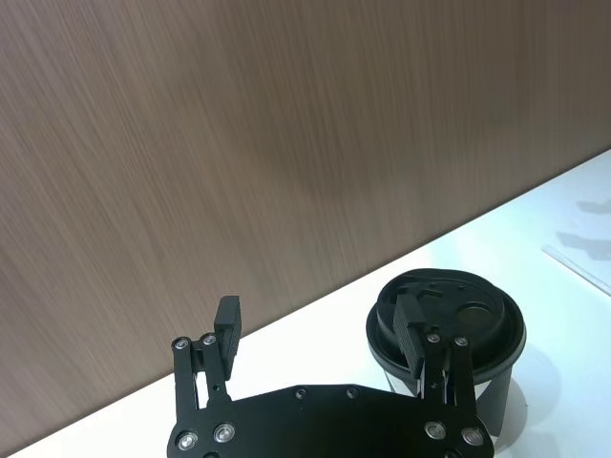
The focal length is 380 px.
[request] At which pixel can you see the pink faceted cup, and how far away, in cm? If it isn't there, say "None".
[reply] None
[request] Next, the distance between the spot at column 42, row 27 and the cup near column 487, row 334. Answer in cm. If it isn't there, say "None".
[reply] Approx. 35.7 centimeters
